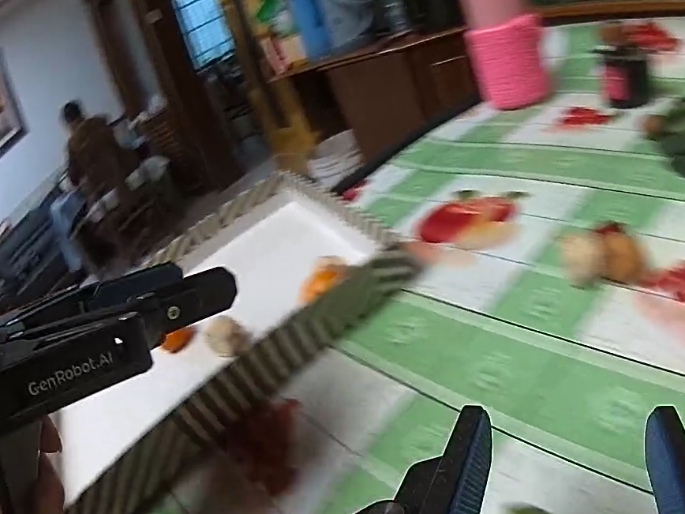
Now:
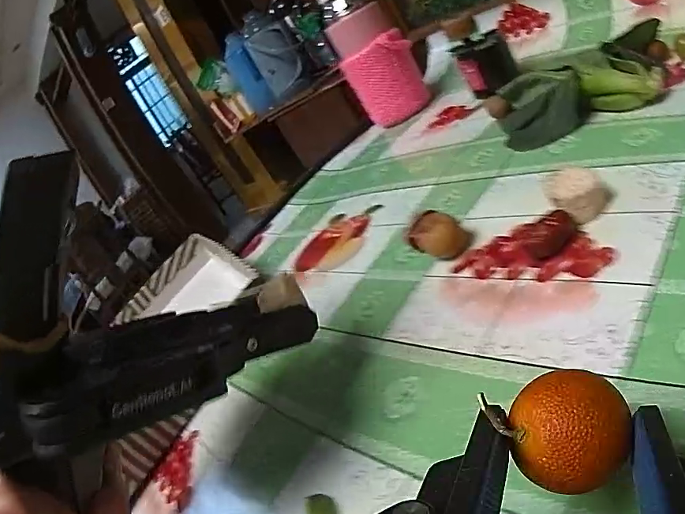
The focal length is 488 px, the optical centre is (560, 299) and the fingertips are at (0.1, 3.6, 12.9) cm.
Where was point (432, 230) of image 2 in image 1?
[617, 239]
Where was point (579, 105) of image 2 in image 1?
out of view
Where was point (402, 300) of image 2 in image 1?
[587, 304]
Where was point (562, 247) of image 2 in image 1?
out of view
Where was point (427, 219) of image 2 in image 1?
[614, 227]
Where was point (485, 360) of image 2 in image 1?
out of view
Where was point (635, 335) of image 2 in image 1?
out of view
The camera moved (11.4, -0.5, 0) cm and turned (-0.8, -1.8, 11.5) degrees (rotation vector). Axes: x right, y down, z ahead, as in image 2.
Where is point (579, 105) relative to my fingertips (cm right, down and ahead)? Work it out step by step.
In image 1: out of view, so can't triangulate
Estimated depth ≈ 33.1 cm
Right of the camera ≈ 1.4 cm
Down from the camera ≈ -13.9 cm
Offset = (right, down, depth) − fingertips = (1.4, -13.9, 33.1) − (0.1, 3.6, 12.9) = (1.3, -17.5, 20.2) cm
Between the fingers? no
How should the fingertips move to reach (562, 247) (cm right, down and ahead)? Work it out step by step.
In image 1: out of view, so can't triangulate
Estimated depth ≈ 24.4 cm
Right of the camera = (x − centre x) × depth / focal length = (562 − 560) × 24.4 / 488 = 0.1 cm
Down from the camera = (y − centre y) × depth / focal length = (247 − 299) × 24.4 / 488 = -2.6 cm
Offset = (right, down, depth) − fingertips = (0.1, -2.6, 24.4) − (0.1, 3.6, 12.9) = (0.0, -6.2, 11.5) cm
Between the fingers? no
